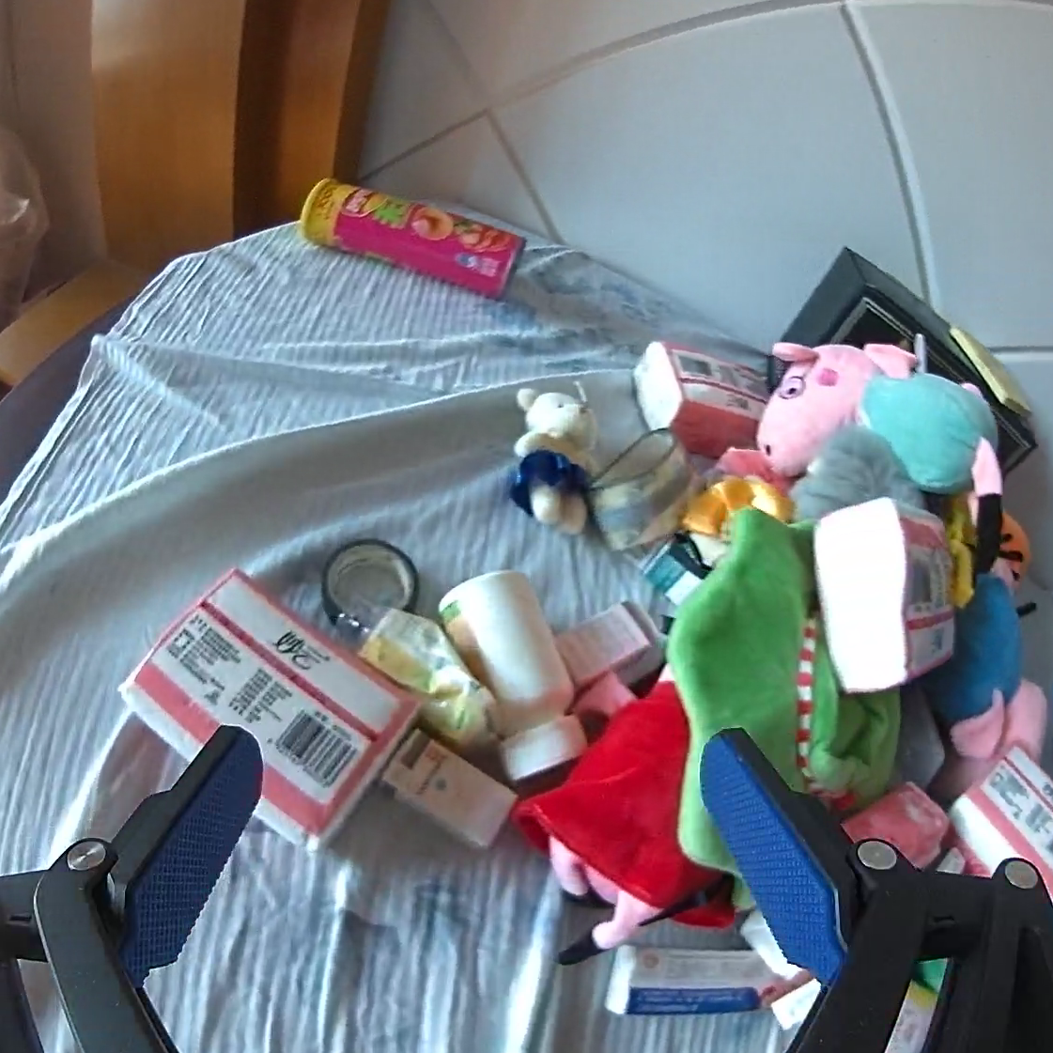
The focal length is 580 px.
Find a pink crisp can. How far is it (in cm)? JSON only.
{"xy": [424, 238], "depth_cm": 46.2}
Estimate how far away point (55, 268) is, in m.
0.837
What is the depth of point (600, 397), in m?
0.457
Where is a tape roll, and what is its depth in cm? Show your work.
Pixel: (371, 573)
Endpoints: (321, 586), (416, 570)
Apparent span = √((416 - 321)² + (586 - 570)²) = 96 px
Actual span ≈ 5.5 cm
Depth = focal length × actual span / apparent span = 580 × 5.5 / 96 = 33.2 cm
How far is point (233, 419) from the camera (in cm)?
37.4
